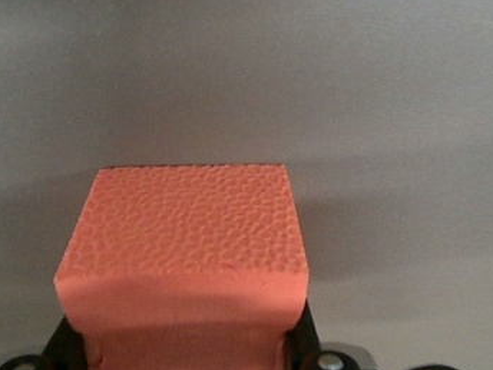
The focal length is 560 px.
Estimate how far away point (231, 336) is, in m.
0.134
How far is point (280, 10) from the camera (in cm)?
16.6
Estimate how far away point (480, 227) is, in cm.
19.1
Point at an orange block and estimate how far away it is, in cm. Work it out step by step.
Position in the image: (182, 277)
Edges: (63, 310), (301, 310)
Size in the image = 301 − 63 = 238 px
Real size ≈ 5.6 cm
Depth = focal length × real size ÷ size in the image = 560 × 5.6 ÷ 238 = 13.2 cm
